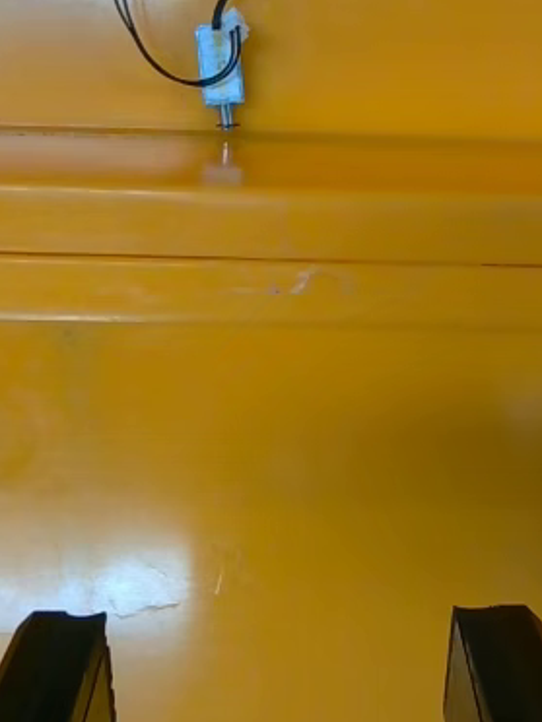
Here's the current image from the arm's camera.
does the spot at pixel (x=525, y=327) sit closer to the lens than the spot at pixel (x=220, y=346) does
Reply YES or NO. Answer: YES
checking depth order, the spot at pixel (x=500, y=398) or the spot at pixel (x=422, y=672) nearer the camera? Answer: spot at pixel (x=500, y=398)
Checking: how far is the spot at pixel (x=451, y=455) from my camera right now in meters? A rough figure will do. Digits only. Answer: 0.25
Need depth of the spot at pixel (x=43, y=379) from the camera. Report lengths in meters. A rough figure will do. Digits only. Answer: 0.24
